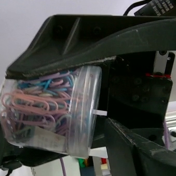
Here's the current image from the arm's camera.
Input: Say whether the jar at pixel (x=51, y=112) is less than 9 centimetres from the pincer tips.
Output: Yep.
